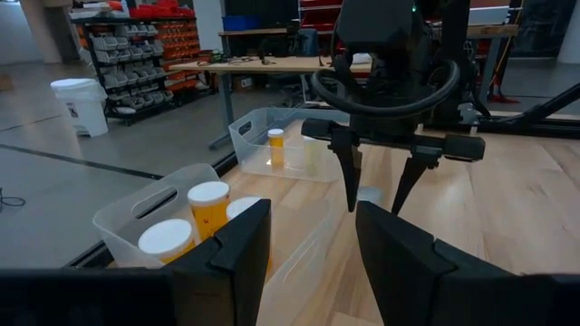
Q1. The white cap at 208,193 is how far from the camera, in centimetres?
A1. About 32.6 cm from the camera.

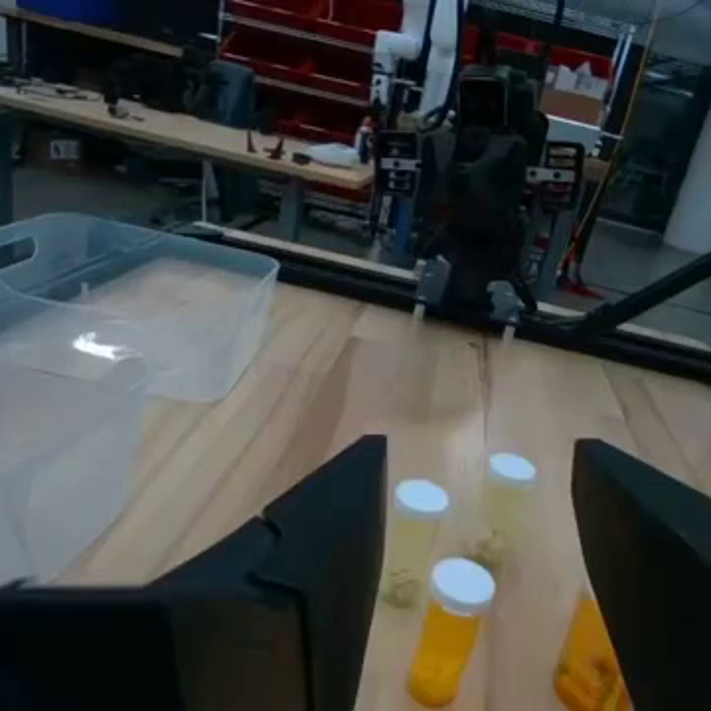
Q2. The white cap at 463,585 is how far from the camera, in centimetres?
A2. About 26.3 cm from the camera.

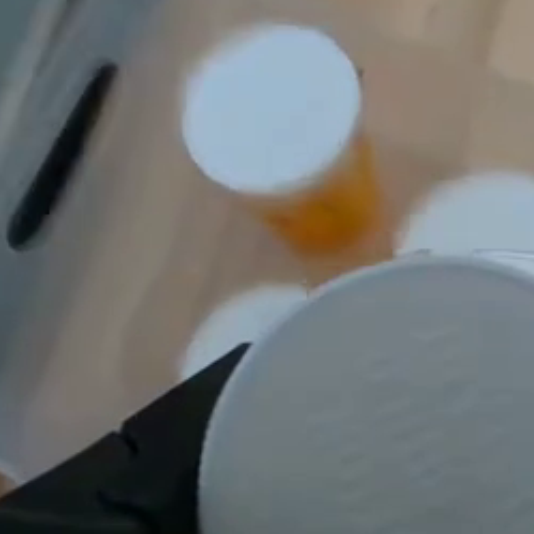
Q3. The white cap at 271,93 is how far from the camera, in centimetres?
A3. About 17.5 cm from the camera.

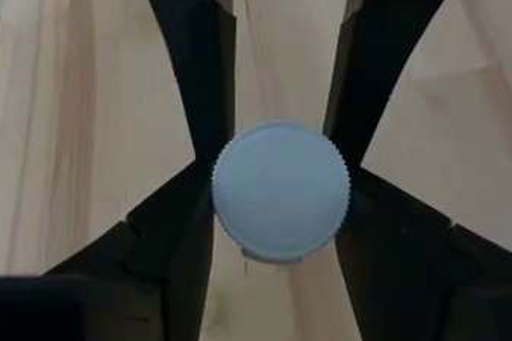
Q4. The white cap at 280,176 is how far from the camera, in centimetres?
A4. About 10.9 cm from the camera.

